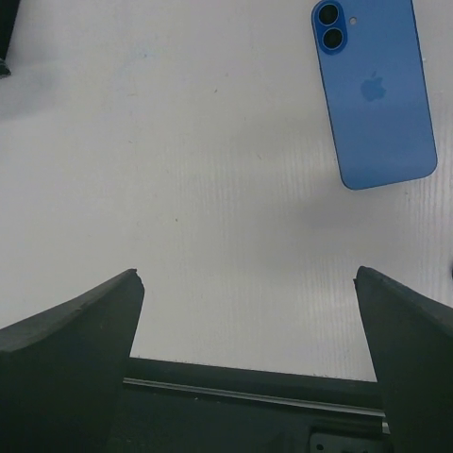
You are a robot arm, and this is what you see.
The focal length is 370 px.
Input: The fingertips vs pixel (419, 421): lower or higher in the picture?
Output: Higher.
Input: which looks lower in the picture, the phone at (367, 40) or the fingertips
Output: The fingertips.
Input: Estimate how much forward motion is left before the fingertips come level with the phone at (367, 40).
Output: 199 mm.
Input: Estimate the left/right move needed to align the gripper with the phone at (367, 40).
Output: 86 mm to the right.
